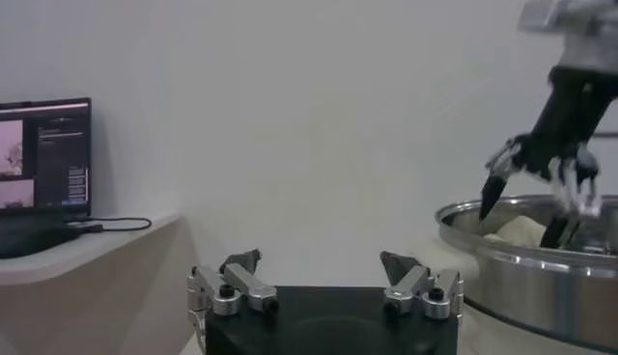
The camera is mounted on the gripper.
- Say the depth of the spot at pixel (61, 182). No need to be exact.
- It's roughly 68 cm from the lens.
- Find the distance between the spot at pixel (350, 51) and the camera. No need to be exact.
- Depth: 67 cm.
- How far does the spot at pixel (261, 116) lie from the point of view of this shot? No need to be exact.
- Its depth is about 69 cm.
